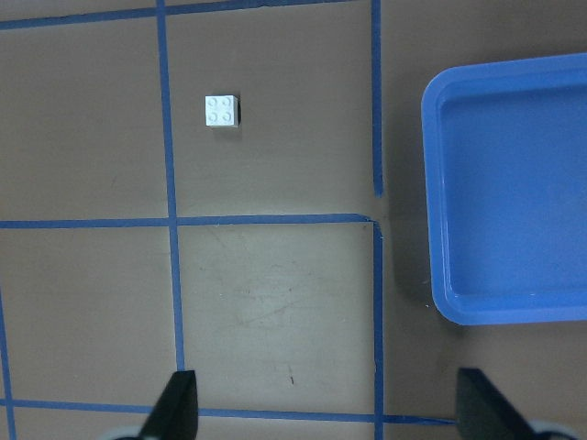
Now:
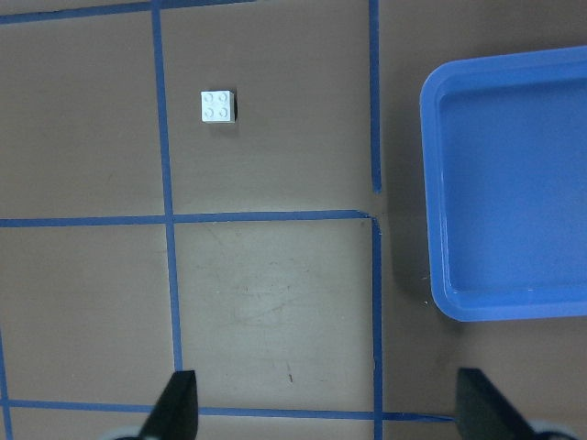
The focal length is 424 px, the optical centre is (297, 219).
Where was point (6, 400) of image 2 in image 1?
[10, 400]
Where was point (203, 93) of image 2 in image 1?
[207, 98]
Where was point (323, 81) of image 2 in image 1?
[326, 86]
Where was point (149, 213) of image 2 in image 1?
[153, 215]
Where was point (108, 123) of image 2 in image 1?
[113, 126]
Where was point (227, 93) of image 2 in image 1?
[231, 97]
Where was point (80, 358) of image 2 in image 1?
[83, 359]
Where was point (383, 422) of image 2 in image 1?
[384, 424]
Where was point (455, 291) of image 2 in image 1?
[456, 295]
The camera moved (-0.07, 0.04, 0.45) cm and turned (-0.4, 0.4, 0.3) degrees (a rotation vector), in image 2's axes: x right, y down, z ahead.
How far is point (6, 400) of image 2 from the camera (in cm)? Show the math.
Match in image 1: (10, 400)
Lens distortion: small
Without the rotation = (10, 400) rotated by (0.4, -0.4, -0.3) degrees = (7, 399)
Parallax in x = 7 - 6 = 1 px, too small to triangulate
Depth by eye ~ 55.5 cm
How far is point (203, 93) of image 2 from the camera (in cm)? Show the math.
Match in image 1: (207, 98)
Lens distortion: small
Without the rotation = (207, 98) rotated by (0.4, -0.4, -0.3) degrees = (203, 95)
Parallax in y = 95 - 93 = 2 px, too small to triangulate
Depth by eye ~ 47.4 cm
